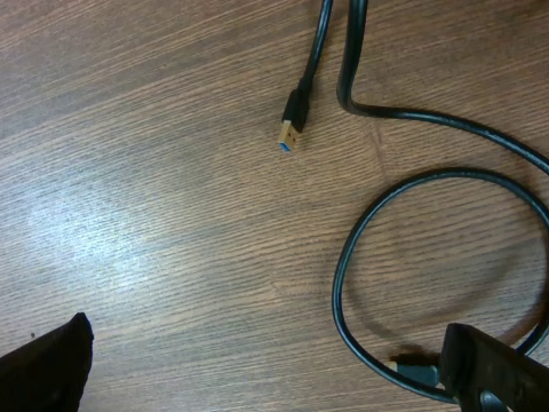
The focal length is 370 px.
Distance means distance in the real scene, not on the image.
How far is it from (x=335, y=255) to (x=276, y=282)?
3.8 centimetres

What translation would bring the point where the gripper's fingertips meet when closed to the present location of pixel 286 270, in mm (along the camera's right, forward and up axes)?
(8, 120, -3)

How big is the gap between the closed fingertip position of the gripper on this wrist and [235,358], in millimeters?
141

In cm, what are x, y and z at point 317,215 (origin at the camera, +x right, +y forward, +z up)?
(2.4, 21.1, -0.6)

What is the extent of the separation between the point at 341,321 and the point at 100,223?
0.159 meters

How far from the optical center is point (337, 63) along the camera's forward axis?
208 mm

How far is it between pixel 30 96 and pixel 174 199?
0.122 meters

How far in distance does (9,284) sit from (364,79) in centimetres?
26.2

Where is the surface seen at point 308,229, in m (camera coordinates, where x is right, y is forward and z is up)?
(0.019, 0.212, -0.013)

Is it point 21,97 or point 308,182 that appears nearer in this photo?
point 308,182

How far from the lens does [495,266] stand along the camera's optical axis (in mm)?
196

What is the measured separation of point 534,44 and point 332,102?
0.351 ft

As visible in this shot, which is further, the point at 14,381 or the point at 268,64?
the point at 268,64

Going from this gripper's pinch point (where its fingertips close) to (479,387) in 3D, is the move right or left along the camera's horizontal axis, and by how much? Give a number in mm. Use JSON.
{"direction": "right", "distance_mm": 47}

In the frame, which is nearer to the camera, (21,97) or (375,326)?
(375,326)

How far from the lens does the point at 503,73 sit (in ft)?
0.635

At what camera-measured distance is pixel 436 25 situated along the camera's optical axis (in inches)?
7.82

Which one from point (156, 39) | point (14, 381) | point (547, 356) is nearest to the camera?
point (14, 381)

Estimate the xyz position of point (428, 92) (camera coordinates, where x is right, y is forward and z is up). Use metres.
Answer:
(0.083, 0.200, 0.061)

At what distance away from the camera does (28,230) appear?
243mm

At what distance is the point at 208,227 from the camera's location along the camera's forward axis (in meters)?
0.222

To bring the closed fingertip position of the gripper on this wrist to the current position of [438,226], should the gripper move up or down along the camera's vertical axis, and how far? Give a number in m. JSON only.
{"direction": "up", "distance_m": 0.024}

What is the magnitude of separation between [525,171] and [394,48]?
95mm

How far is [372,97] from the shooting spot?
0.205 m

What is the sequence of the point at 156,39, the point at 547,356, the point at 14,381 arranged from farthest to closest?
the point at 156,39
the point at 547,356
the point at 14,381

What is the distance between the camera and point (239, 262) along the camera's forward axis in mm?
219

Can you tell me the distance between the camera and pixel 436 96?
7.84 inches
